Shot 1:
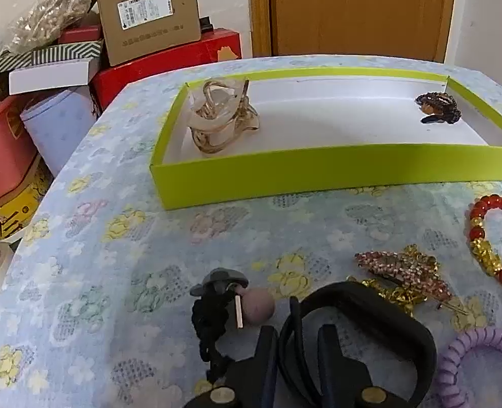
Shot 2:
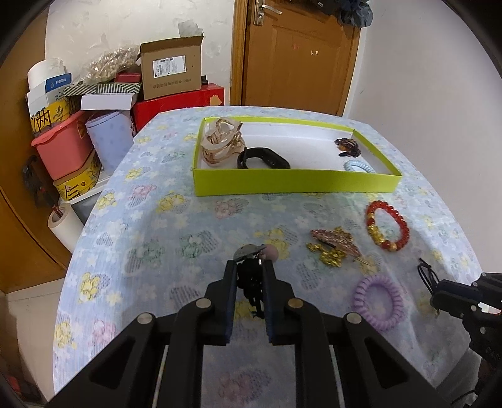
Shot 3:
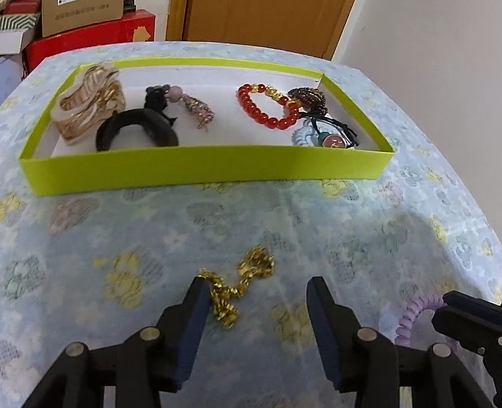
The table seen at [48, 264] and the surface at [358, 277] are 184 mm apart.
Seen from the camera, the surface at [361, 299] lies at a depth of 139 mm.
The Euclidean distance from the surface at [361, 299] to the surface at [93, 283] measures 150 mm.
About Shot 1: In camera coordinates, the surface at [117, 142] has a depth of 284 mm.
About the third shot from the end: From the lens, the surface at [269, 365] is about 88 mm away.
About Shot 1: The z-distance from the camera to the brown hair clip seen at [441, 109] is 254 mm.
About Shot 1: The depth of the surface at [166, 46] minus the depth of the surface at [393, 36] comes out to -308 mm.
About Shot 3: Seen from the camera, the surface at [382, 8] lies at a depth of 954 mm.
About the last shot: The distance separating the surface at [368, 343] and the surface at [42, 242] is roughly 170 mm.
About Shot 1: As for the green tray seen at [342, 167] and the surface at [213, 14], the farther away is the surface at [213, 14].
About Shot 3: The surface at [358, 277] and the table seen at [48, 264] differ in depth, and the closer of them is the table seen at [48, 264].
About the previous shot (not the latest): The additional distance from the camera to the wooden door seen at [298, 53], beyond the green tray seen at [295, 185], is 573 mm.
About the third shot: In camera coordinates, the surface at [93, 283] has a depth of 113 mm.
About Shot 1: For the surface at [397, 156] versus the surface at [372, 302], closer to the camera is the surface at [372, 302].
